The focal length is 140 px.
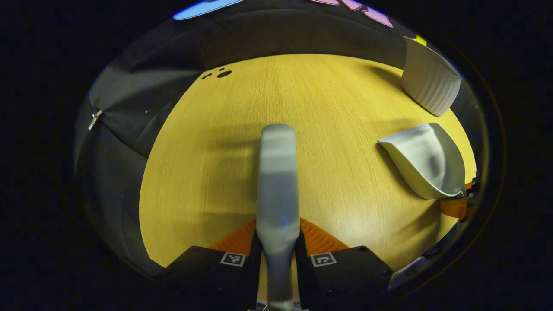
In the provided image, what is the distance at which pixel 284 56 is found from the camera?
1.181 feet

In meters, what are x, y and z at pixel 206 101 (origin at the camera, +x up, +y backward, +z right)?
(0.159, -0.279, -0.166)

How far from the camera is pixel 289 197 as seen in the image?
11.2 cm

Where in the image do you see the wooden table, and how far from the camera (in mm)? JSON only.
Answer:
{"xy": [328, 112], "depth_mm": 210}

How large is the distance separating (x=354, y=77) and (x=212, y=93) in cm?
37.8

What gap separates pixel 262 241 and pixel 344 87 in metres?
0.34

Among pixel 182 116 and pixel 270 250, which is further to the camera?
pixel 182 116

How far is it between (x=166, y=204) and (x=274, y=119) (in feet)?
0.81

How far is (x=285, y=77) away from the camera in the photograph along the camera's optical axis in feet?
0.91

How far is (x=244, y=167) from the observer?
18.3cm

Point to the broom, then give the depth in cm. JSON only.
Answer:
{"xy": [277, 173], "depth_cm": 12.2}

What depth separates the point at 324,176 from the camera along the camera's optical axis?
0.533ft

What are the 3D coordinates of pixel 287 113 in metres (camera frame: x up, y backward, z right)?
(0.085, -0.218, 0.020)

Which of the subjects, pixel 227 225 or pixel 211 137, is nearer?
pixel 227 225

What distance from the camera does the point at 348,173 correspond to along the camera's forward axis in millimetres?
159

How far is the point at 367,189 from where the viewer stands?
0.14 metres

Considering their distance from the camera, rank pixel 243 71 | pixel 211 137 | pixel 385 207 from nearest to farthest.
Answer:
pixel 385 207 → pixel 211 137 → pixel 243 71

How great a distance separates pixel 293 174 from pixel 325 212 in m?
0.07

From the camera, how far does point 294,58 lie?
343mm
